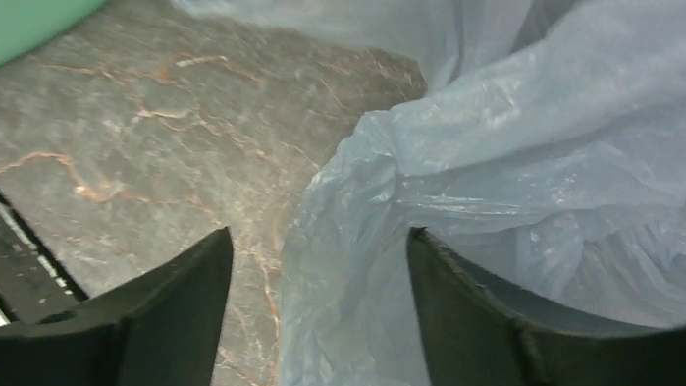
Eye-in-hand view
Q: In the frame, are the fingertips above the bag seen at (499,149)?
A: No.
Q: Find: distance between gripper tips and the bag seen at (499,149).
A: Around 0.082 meters.
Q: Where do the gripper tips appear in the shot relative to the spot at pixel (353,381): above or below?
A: Above.
